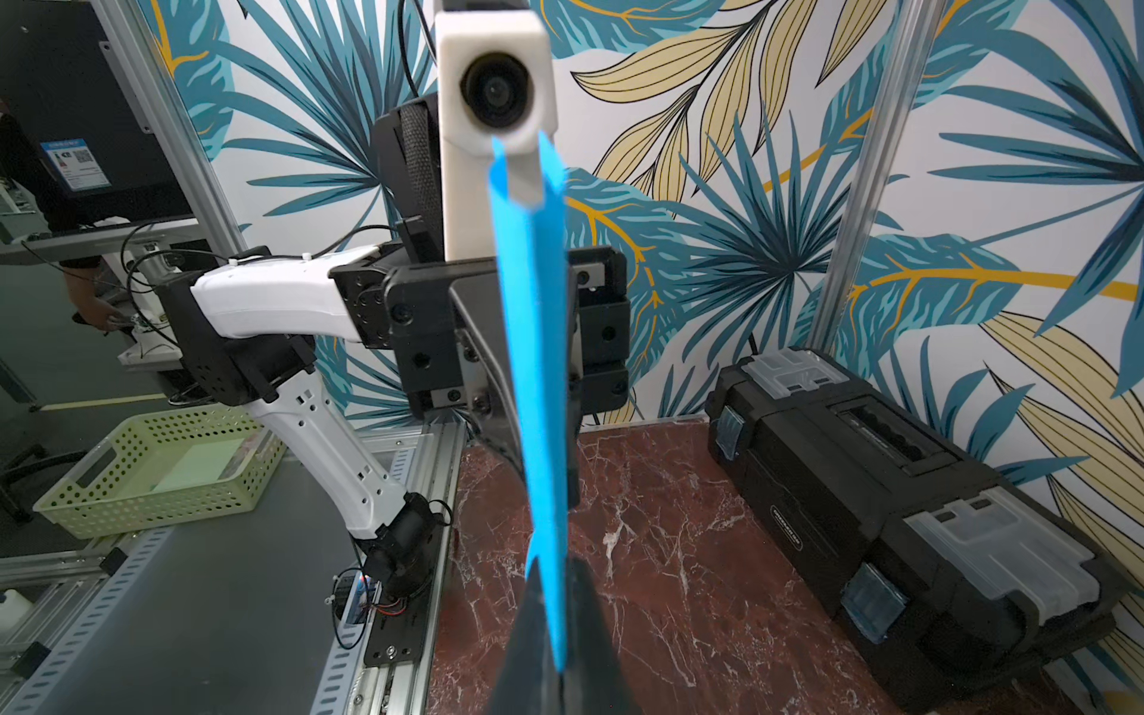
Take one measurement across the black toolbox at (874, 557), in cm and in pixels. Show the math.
Physical span ~ 24.5 cm
Edge pixels: (831, 618), (955, 445)
Apparent span = sqrt((955 - 831)**2 + (618 - 445)**2) = 213 px
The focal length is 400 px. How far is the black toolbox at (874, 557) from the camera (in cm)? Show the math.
Depth = focal length * physical span / apparent span = 400 * 24.5 / 213 = 46.0 cm
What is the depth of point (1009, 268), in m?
0.49
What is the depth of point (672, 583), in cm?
55.9
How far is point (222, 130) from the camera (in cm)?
55.5
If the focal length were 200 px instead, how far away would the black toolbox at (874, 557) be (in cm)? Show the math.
Depth = focal length * physical span / apparent span = 200 * 24.5 / 213 = 23.0 cm
